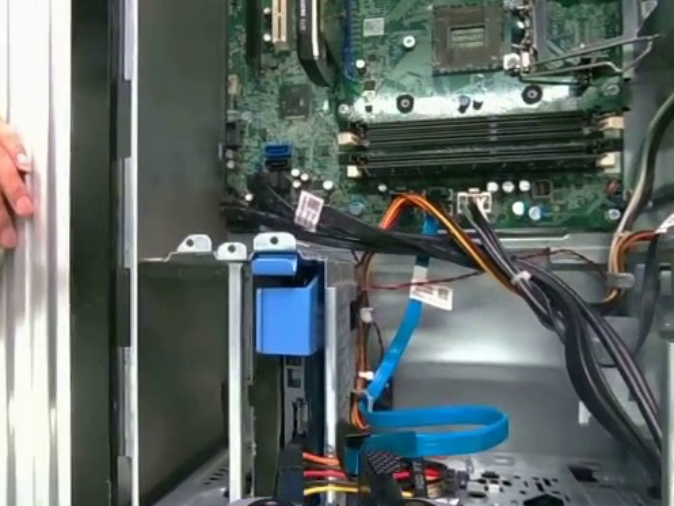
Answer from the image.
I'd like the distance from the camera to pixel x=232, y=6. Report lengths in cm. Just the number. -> 37.2
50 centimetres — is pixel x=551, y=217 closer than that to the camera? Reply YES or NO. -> YES
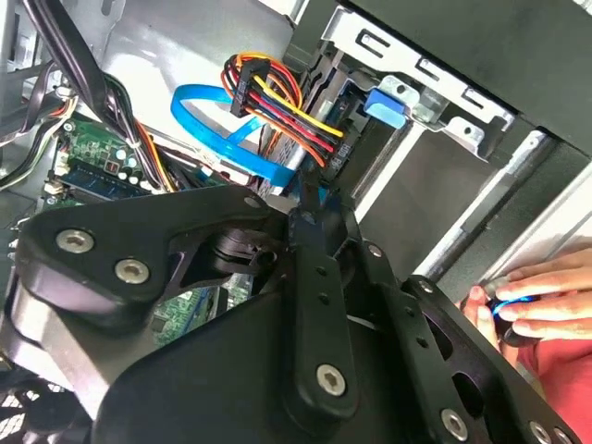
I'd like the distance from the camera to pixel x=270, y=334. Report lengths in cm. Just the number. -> 7.5
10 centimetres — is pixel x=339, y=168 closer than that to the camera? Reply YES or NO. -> NO
